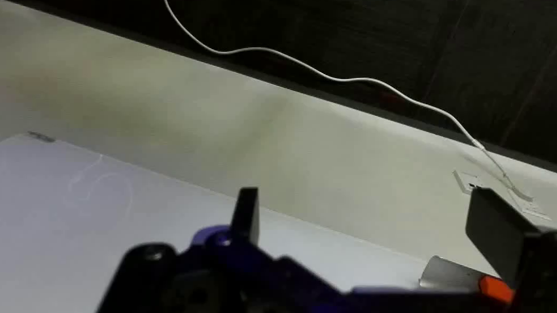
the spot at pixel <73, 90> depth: 886 millimetres
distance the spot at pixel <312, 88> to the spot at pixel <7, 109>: 903 millimetres
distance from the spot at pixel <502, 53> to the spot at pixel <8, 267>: 1354 millimetres
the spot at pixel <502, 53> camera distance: 1221 millimetres
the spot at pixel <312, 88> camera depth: 1375 millimetres
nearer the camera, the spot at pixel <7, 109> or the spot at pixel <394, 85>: The spot at pixel <7, 109>
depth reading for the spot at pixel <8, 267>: 430 millimetres
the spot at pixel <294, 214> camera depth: 659 millimetres
